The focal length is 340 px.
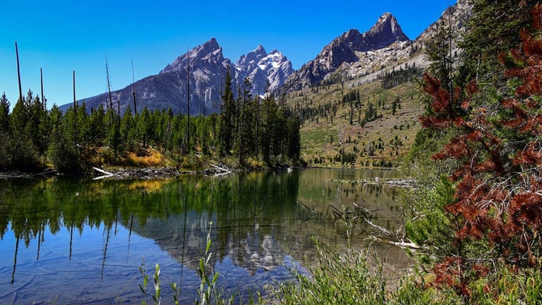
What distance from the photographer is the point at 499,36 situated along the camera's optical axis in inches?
682

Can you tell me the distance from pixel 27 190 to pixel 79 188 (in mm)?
3655

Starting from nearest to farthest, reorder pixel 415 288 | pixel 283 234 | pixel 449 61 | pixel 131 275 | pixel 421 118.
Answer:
1. pixel 415 288
2. pixel 421 118
3. pixel 131 275
4. pixel 283 234
5. pixel 449 61

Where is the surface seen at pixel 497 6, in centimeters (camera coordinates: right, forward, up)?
(1216, 1808, 784)

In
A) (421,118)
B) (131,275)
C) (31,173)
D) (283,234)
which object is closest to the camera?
(421,118)

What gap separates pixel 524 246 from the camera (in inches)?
185

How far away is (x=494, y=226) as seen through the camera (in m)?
4.47

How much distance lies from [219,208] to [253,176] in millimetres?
28742

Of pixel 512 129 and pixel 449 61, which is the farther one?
pixel 449 61

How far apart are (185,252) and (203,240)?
68.0 inches

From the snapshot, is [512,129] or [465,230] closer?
[465,230]

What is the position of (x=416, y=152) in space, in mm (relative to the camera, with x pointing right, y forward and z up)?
(10678, 24812, 0)

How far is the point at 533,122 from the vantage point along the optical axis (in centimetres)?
471

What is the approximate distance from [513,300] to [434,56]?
29684 millimetres

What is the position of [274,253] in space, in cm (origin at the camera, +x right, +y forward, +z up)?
(12, 1218, -365)

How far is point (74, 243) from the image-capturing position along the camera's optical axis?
12789 millimetres

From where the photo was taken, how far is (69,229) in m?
14.7

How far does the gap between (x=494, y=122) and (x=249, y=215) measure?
14.4m

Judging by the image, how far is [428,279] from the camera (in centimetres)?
692

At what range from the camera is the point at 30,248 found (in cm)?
1178

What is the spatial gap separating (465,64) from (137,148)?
1792 inches

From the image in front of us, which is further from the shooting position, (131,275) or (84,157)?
(84,157)

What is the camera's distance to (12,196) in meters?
22.7
